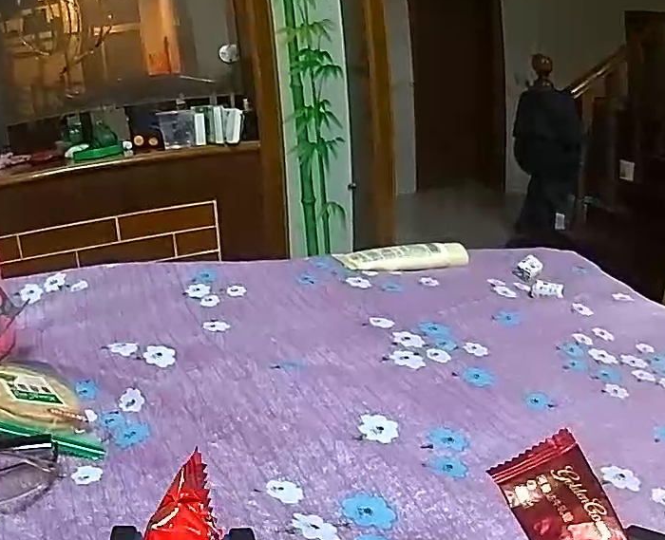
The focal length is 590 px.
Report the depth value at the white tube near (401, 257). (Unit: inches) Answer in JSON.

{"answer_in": 24.7}

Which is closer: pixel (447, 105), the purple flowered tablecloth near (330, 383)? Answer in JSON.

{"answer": "purple flowered tablecloth near (330, 383)"}

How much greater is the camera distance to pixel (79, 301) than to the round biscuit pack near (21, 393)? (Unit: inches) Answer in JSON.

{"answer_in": 8.3}

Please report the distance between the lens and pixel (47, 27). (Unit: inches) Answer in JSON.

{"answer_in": 43.7}

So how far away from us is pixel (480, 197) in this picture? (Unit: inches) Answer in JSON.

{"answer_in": 178.1}

